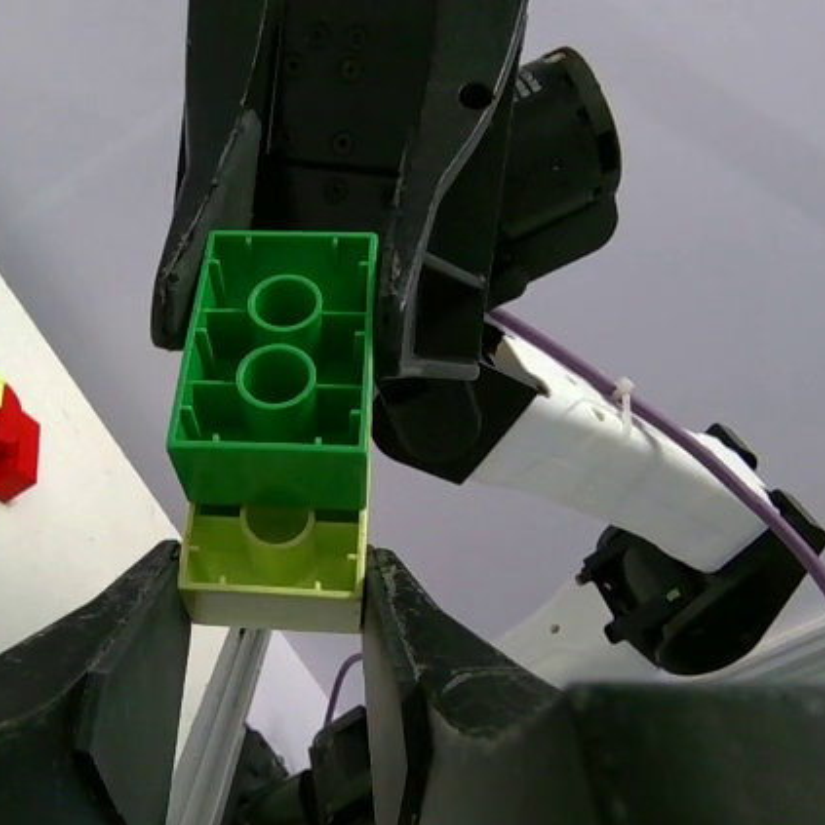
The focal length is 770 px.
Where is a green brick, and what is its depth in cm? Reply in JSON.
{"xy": [275, 389], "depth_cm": 13.7}
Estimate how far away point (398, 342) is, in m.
0.137
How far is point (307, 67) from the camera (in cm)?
19.7
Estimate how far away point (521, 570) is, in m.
0.829
